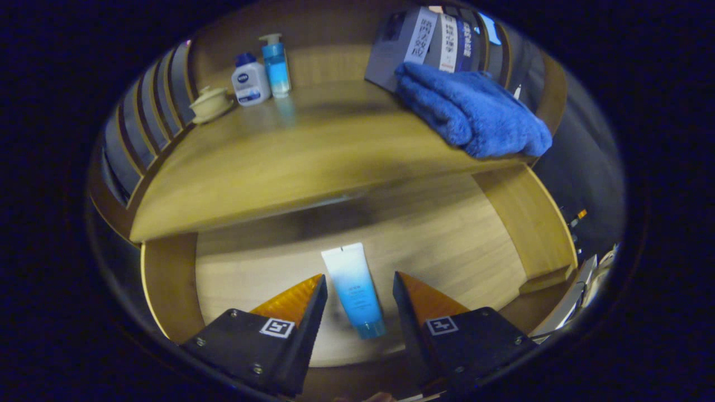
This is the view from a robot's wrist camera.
> Now find how far the white-to-blue tube at (353, 287) is from the spot at (227, 118). Answer in m.
approx. 0.360 meters
> How far does the camera sit from the spot at (339, 343) in m?
approx. 0.153 meters
> Find the open drawer. Give the pixel, then the depth in m.
(447, 235), 0.234 meters
> Estimate the camera's range to the spot at (379, 154). Answer in m.
approx. 0.139 meters
> How far does the camera sit from the countertop at (267, 167) in m?
approx. 0.127 meters
